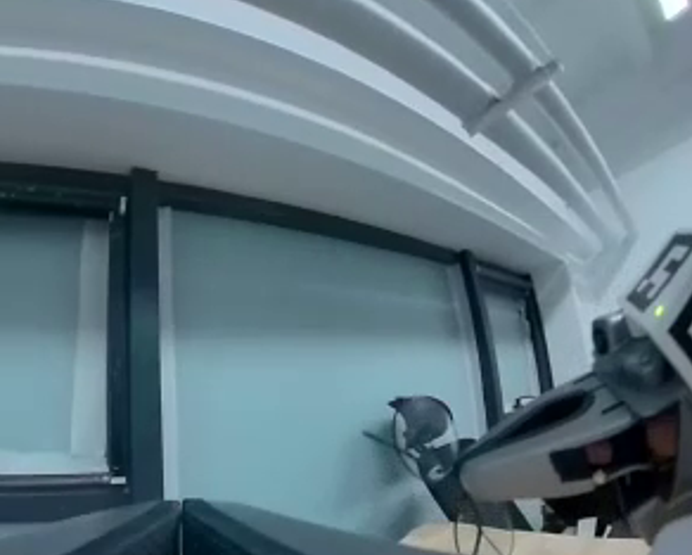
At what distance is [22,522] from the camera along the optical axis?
0.433 m

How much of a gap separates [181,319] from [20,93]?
2.386 feet

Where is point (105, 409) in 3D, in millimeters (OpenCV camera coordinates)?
(-568, 322, 693)

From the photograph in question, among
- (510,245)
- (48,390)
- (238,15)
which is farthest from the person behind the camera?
(510,245)

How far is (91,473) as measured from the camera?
23.62 inches

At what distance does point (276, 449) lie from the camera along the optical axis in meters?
1.010

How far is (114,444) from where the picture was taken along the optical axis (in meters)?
0.645

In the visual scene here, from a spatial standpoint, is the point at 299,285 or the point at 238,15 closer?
the point at 238,15

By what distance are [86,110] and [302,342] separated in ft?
3.102

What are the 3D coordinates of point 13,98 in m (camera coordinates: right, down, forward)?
(-0.678, -0.457, 0.540)

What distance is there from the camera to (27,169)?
0.712m

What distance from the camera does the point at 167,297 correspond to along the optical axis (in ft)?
3.061

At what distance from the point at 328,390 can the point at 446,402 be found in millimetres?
713

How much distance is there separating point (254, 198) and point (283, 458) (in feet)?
2.873

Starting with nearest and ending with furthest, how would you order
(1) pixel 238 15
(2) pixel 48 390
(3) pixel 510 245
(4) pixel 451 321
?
(2) pixel 48 390 → (1) pixel 238 15 → (4) pixel 451 321 → (3) pixel 510 245

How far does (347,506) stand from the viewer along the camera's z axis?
3.693 ft

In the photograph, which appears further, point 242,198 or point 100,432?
point 242,198

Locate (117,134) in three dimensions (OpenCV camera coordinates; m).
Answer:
(-0.544, -0.400, 0.774)

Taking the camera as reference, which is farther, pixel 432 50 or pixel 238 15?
pixel 432 50

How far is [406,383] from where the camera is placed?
4.962ft

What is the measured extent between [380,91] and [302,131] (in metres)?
0.355

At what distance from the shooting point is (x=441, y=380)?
1692mm

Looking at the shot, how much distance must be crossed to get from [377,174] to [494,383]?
120.0 centimetres
